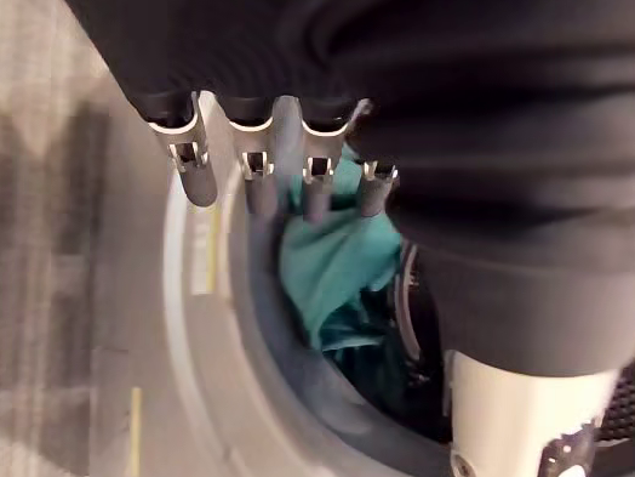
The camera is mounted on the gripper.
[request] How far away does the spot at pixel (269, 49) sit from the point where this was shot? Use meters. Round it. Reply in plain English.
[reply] The spot at pixel (269, 49) has a depth from the camera of 0.07 m.
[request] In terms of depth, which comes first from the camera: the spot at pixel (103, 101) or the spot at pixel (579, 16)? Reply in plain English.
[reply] Between the spot at pixel (103, 101) and the spot at pixel (579, 16), the one more in the foreground is the spot at pixel (579, 16).
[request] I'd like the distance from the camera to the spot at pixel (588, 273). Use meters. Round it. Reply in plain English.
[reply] From the viewpoint of this photo, the spot at pixel (588, 273) is 0.05 m away.
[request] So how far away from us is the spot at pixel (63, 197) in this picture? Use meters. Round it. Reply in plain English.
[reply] From the viewpoint of this photo, the spot at pixel (63, 197) is 0.46 m away.
